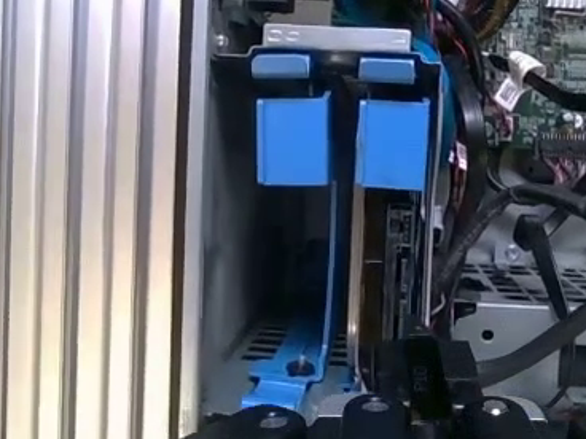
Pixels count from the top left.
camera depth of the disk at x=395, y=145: 183 mm
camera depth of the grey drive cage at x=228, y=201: 222 mm
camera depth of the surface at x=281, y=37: 185 mm
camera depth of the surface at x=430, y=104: 185 mm
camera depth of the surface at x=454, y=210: 227 mm
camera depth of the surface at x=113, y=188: 360 mm
